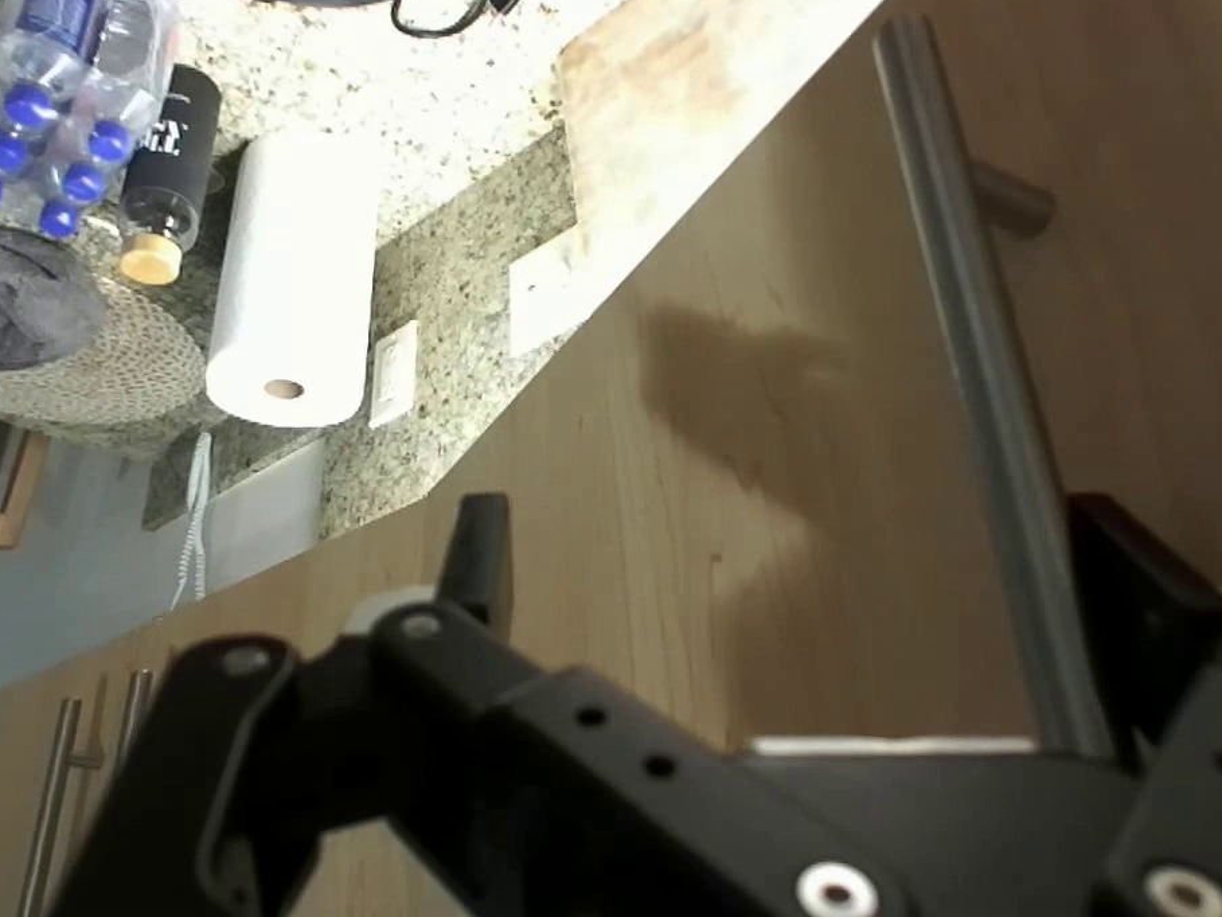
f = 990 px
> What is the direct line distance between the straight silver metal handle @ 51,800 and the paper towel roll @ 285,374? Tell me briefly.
45.8 centimeters or so.
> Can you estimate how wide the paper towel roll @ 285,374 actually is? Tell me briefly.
Approximately 14.9 centimeters.
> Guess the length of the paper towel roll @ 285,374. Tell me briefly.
Approximately 32.4 centimeters.
